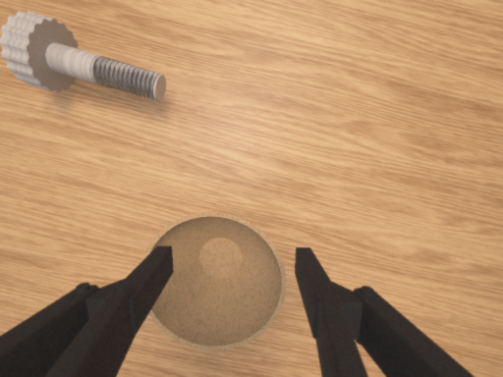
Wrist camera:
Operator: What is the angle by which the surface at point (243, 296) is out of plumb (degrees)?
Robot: 40°
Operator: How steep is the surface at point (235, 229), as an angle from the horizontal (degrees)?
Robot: 52°
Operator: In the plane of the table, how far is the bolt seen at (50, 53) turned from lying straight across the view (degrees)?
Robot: 16°
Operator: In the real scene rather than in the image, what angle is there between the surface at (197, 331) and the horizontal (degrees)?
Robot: 67°
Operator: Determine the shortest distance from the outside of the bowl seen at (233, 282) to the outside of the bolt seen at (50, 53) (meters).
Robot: 0.086m
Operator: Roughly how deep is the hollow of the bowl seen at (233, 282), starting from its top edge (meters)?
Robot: 0.044m
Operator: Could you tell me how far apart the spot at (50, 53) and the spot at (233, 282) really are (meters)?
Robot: 0.216m
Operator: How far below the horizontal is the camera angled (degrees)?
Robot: 82°
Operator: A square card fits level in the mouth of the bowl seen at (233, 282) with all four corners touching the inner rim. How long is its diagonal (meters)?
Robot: 0.097m
